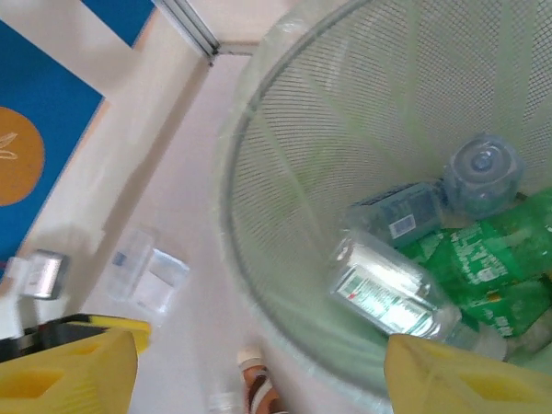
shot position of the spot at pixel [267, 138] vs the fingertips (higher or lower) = higher
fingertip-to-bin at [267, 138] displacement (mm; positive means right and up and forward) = (5, 5, 201)
